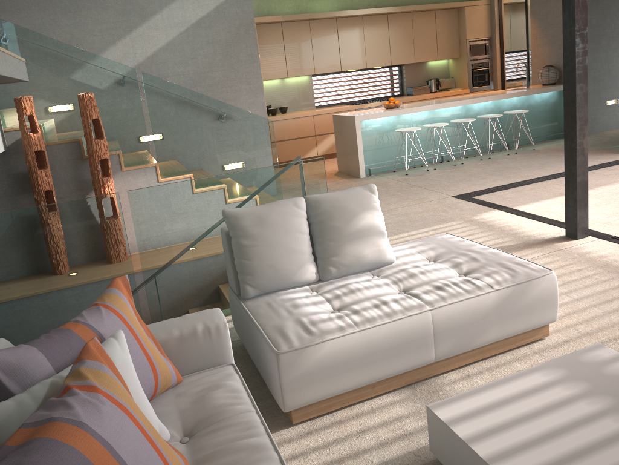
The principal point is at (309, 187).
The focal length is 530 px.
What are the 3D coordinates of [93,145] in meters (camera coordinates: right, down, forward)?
(-1.98, -0.38, 4.90)

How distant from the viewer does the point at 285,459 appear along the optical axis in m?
2.24

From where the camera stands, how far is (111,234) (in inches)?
131

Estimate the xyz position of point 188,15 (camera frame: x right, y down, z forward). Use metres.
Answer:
(-1.49, -2.11, 6.56)

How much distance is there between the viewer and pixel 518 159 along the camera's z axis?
7.79 meters

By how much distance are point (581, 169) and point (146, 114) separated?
482cm

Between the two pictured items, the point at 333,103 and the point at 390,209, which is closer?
the point at 390,209

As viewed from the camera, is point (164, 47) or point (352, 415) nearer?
point (352, 415)

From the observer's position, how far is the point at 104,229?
330 cm

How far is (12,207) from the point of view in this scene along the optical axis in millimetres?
4926

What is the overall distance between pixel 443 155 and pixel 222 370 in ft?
21.6

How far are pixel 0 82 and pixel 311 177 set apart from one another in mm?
2710

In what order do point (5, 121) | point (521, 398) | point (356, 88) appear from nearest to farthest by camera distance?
point (521, 398) < point (5, 121) < point (356, 88)

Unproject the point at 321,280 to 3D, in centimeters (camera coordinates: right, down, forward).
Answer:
(7, 53, 308)

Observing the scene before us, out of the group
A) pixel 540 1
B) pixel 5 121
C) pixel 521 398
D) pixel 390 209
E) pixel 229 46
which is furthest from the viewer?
pixel 540 1

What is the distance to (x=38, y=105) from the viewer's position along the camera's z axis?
16.2 feet

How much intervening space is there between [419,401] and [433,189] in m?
4.32

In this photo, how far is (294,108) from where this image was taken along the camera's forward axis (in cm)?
1002

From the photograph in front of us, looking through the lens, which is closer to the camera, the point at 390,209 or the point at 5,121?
the point at 5,121

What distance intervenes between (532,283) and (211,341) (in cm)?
167

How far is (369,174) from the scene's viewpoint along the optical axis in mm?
7871

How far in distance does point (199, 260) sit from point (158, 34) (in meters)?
3.90

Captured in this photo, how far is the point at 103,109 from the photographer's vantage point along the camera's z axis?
5153 mm
